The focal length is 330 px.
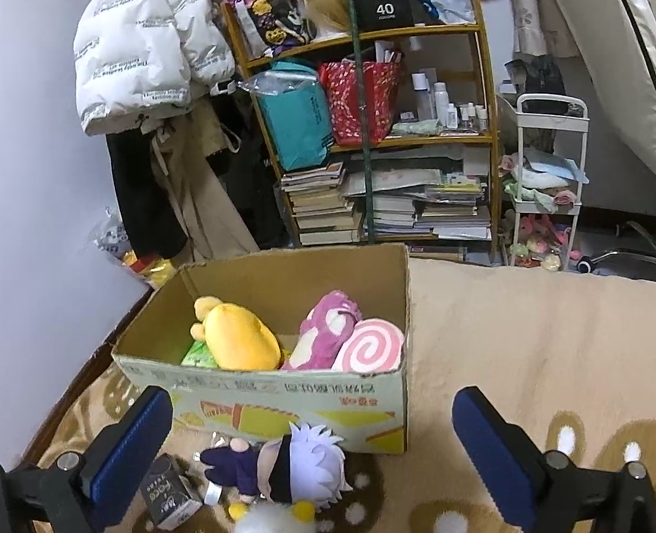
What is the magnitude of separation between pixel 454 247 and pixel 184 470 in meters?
1.021

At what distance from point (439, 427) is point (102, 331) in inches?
48.91

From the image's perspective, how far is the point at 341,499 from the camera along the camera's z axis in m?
0.217

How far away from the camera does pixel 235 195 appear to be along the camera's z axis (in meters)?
1.113

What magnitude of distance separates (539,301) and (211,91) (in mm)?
924

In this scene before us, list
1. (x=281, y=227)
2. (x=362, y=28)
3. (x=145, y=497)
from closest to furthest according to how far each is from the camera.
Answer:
(x=145, y=497) → (x=362, y=28) → (x=281, y=227)

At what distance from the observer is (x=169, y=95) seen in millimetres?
651

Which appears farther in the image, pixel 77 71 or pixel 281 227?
pixel 281 227

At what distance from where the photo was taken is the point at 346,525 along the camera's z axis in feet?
0.651

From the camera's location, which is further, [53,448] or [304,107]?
[304,107]

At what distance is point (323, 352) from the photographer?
0.278m

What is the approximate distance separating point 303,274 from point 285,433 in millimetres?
151

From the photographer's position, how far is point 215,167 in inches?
40.82

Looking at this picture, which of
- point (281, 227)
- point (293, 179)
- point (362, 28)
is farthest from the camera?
point (281, 227)

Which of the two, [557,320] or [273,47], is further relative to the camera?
[273,47]

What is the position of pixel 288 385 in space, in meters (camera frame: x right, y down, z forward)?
(-0.024, 0.074, 0.197)

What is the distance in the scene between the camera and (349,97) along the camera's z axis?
0.844m

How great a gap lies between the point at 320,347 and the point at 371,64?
79.9 cm

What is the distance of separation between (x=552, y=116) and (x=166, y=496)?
3.064ft

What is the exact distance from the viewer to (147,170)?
0.875 metres

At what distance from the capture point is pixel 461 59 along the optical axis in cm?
89.4

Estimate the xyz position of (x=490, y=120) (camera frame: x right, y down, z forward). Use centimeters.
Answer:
(46.1, -42.0, 80.4)

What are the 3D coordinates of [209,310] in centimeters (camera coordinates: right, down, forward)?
(-11.7, 4.2, 31.3)
